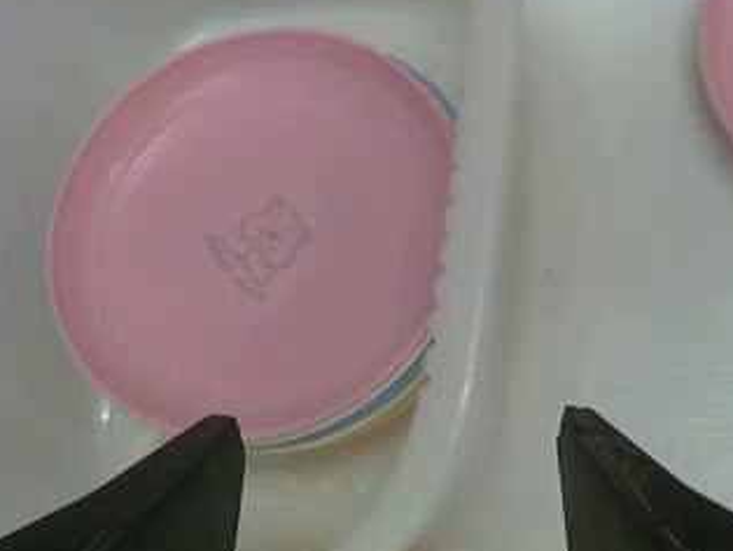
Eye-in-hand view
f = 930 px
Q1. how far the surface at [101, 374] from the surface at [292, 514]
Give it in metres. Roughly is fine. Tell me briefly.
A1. Around 0.11 metres.

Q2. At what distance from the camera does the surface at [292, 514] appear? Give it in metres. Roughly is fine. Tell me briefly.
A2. 0.44 metres from the camera.

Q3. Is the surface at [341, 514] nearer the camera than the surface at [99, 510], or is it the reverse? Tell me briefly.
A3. The surface at [99, 510], I think.

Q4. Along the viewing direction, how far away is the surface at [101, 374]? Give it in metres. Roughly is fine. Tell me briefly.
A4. I'd estimate 0.41 metres.

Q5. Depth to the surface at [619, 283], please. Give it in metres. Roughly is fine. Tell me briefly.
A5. About 0.41 metres.

